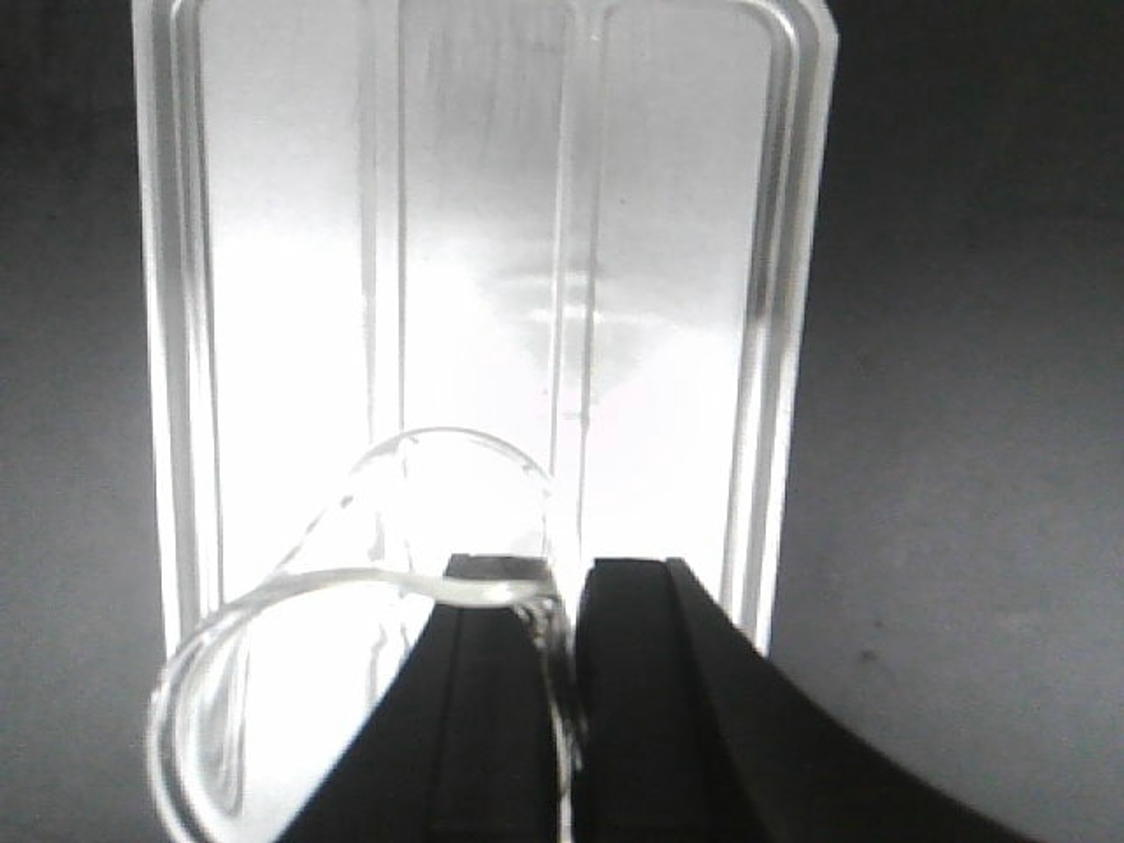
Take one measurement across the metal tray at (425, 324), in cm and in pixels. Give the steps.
Physical size ≈ 15.3 cm
Edges: (150, 324), (799, 324)
Apparent size = 799 − 150 = 649 px
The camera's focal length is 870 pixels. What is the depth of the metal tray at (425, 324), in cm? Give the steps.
Distance = focal length × physical size / apparent size = 870 × 15.3 / 649 = 20.5 cm
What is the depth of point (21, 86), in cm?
20.1
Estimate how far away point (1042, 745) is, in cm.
23.6
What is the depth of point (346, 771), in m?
0.071
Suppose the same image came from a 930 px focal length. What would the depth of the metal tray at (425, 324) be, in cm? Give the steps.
Distance = focal length × physical size / apparent size = 930 × 15.3 / 649 = 21.9 cm
